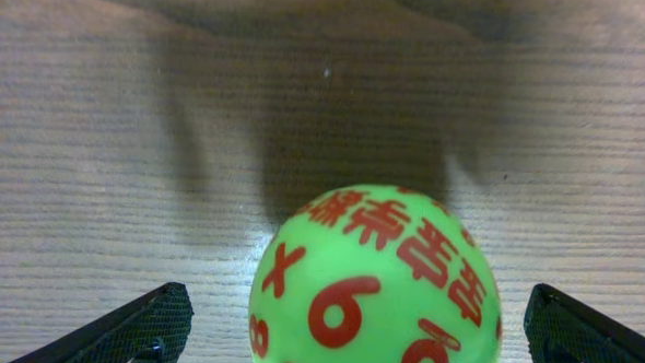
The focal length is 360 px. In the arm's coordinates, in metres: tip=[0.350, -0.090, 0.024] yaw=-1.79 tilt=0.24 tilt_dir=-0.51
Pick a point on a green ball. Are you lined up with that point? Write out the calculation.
Green ball: at (372, 276)
Where the gripper would land: (349, 303)
Gap right in the image ≈ 0.003 m
Gap up in the image ≈ 0.018 m
Image right, in the arm's axes = (cos(yaw), sin(yaw)) = (cos(-1.79), sin(-1.79)) = (-0.217, -0.976)
Image up, in the arm's axes = (-sin(yaw), cos(yaw)) = (0.976, -0.217)
Move = gap right · image right + gap up · image up = 0.003 · (-0.217, -0.976) + 0.018 · (0.976, -0.217) = (0.017, -0.007) m
New position = tip + move = (0.350, -0.090) + (0.017, -0.007) = (0.367, -0.097) m
Length of the move = √(0.017² + (-0.007)²) = 0.018 m
Lined up (within 0.02 m)? 0.018 < 0.02, so yes
